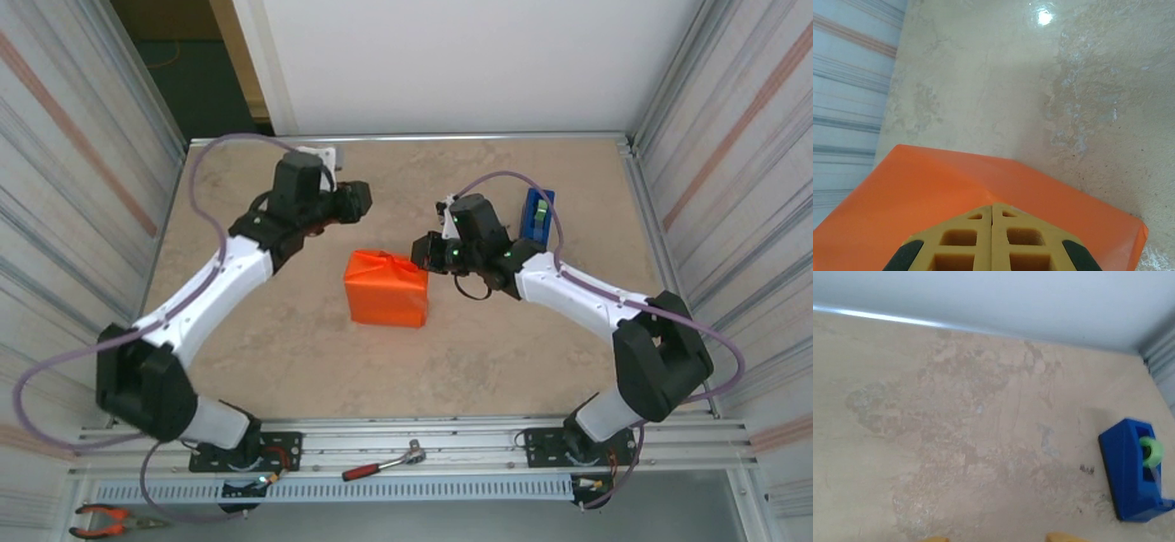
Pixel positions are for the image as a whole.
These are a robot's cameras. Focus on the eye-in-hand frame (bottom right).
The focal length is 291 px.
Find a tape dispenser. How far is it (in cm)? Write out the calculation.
Pixel: (1133, 472)
Edges: (1124, 419), (1149, 520)
Size in pixels = sqrt((1149 - 1124)**2 + (520 - 419)**2) = 104 px
Physical size ~ 15.9 cm
Distance = focal length * physical size / size in pixels = 291 * 15.9 / 104 = 44.5 cm
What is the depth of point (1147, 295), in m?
0.637
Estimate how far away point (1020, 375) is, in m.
0.502
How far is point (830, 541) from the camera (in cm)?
27.9
